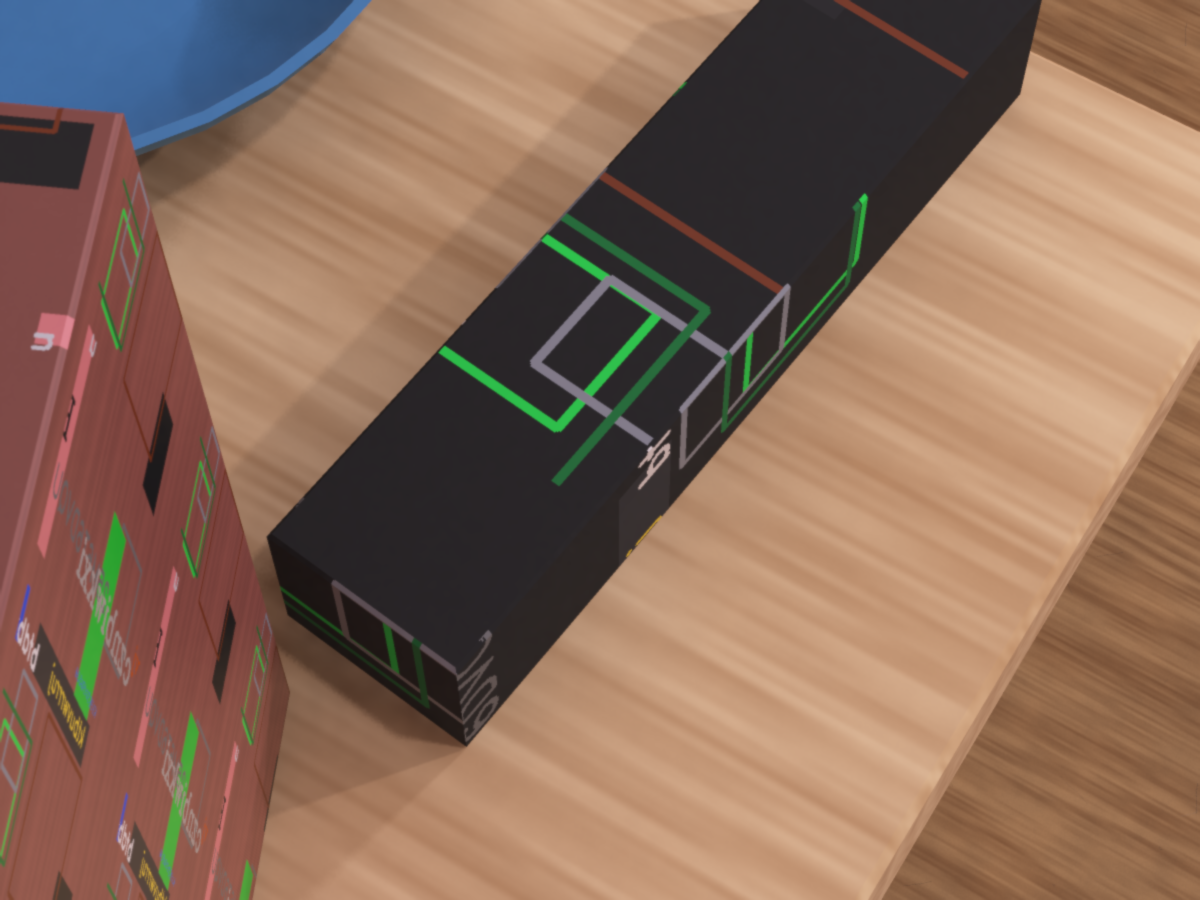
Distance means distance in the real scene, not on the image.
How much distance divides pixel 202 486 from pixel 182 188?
0.563ft

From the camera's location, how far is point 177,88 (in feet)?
1.900

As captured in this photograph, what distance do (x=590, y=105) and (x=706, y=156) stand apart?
0.194 ft

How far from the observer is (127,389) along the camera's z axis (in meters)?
0.364

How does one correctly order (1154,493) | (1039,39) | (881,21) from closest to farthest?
(881,21) → (1154,493) → (1039,39)

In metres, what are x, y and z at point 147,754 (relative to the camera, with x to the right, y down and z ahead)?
(-0.068, 0.046, 0.400)

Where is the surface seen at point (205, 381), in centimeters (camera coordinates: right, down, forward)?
(-8.2, -1.4, 55.6)

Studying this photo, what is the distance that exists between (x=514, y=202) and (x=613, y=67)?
41mm

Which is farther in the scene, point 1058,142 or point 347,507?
point 1058,142

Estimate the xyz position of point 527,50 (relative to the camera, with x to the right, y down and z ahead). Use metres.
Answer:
(-0.016, -0.089, 0.594)

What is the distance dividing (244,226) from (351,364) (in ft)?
0.138

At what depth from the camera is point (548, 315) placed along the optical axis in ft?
1.702

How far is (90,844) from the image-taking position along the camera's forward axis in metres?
0.369

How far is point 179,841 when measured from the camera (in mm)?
430

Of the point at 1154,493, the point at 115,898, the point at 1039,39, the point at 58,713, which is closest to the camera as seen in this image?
the point at 58,713

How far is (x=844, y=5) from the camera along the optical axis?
553 millimetres

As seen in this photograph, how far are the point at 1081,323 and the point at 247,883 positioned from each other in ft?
0.683

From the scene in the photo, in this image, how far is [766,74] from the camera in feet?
1.787

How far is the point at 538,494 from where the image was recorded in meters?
0.501

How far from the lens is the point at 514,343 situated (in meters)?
0.516

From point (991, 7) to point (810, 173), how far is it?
0.185ft
